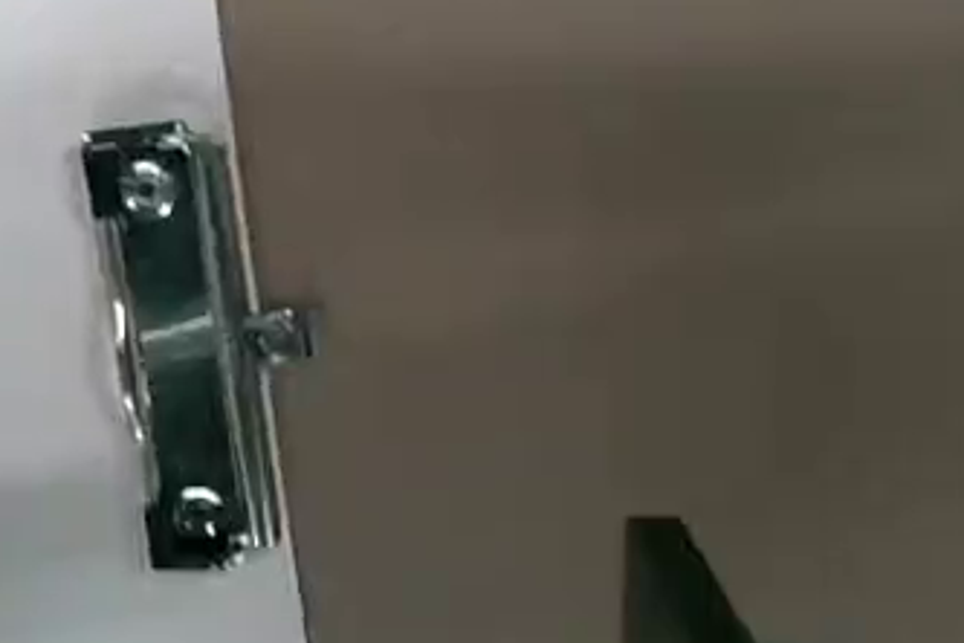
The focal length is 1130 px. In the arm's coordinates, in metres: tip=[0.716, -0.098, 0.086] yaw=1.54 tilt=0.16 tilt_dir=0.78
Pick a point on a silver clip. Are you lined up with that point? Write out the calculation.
Silver clip: pixel (192, 340)
Where the gripper would land: (283, 320)
Offset right in the image ≈ -0.019 m
Offset up in the image ≈ -0.002 m
Image right, in the arm's axes = (cos(yaw), sin(yaw)) = (cos(1.54), sin(1.54)) = (0.031, 1.000)
Image up, in the arm's axes = (-sin(yaw), cos(yaw)) = (-1.000, 0.031)
Move = offset right × image right + offset up × image up = -0.019 × (0.031, 1.000) + (-0.002) × (-1.000, 0.031) = (0.001, -0.019) m
Goal = tip + move = (0.716, -0.098) + (0.001, -0.019) = (0.717, -0.117) m
Distance to move = √(0.001² + (-0.019)²) = 0.019 m
Lined up (within 0.02 m)? 0.019 < 0.02, so yes
